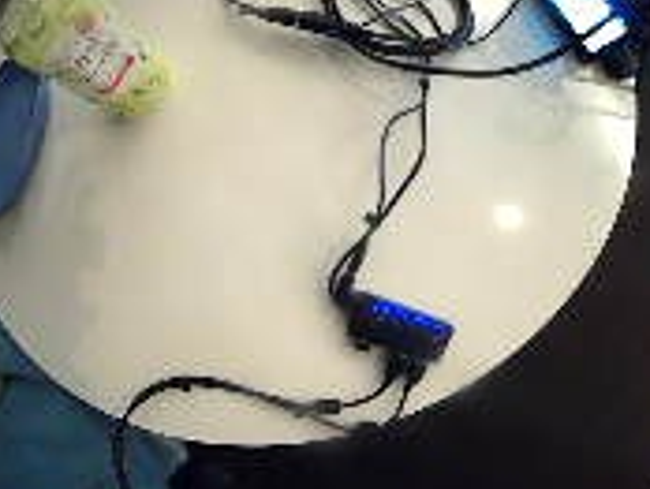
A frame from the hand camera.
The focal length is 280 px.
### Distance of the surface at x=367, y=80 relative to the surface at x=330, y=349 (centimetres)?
Just about 24.8cm.

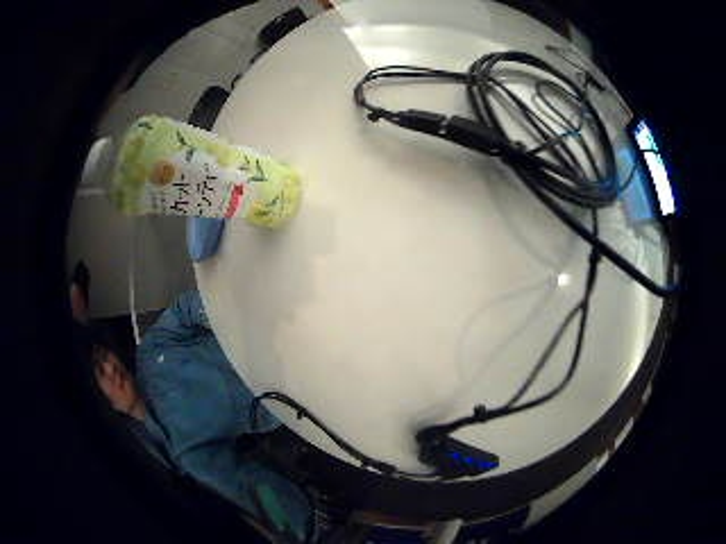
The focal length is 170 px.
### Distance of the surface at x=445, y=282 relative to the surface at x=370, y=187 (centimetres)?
Just about 9.1cm.

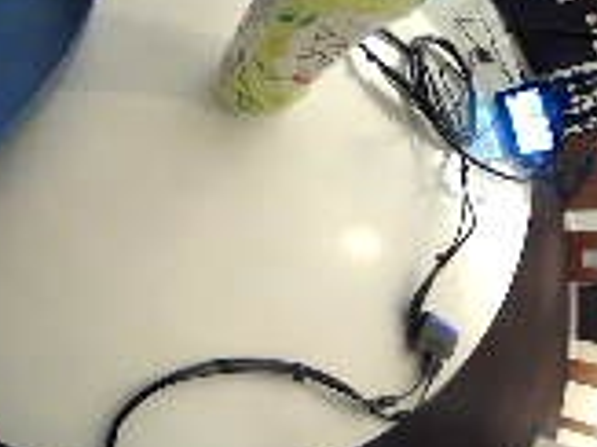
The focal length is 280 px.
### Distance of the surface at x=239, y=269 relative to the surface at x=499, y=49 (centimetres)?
Just about 73.4cm.

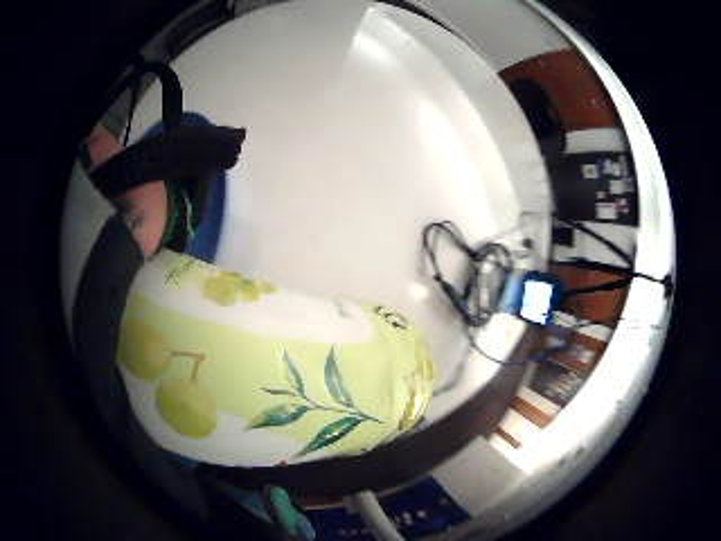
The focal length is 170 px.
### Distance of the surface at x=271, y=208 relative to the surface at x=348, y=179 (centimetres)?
Just about 9.0cm.

